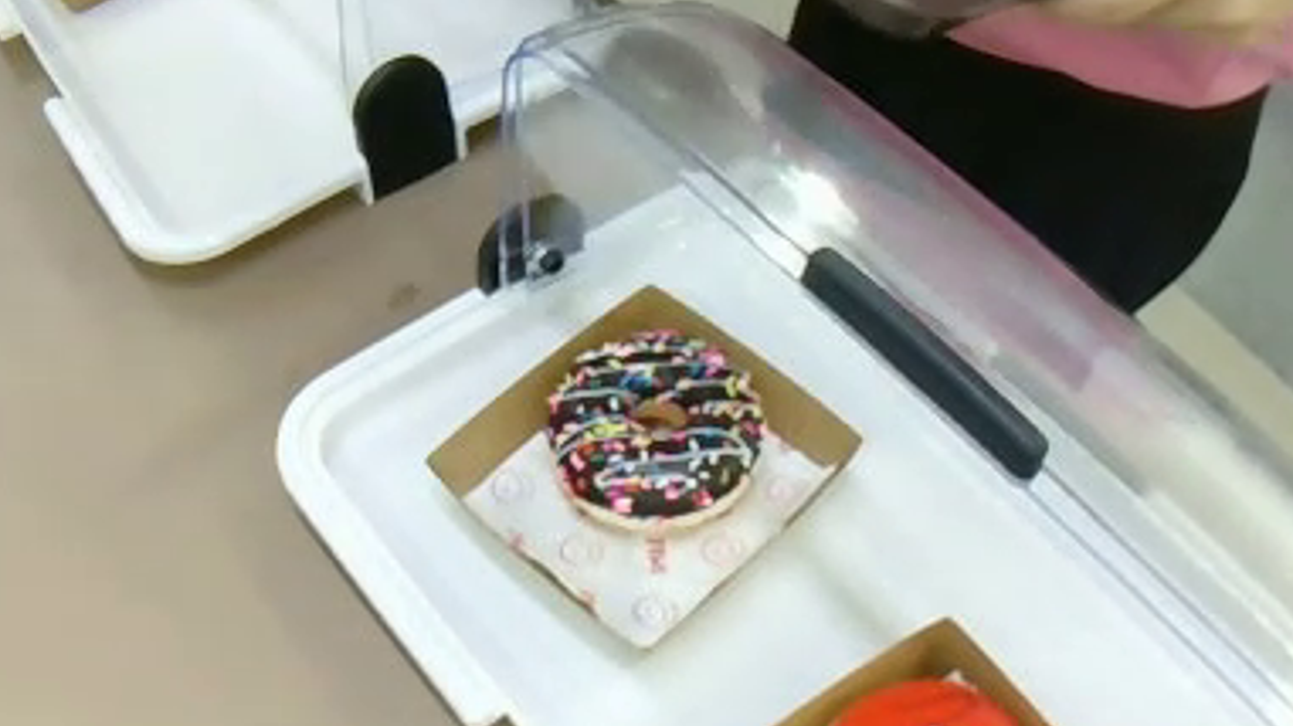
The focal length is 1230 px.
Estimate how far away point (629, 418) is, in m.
0.52
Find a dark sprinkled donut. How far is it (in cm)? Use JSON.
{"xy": [656, 418], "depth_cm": 52.2}
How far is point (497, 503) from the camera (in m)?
0.53
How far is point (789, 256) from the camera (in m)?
0.37
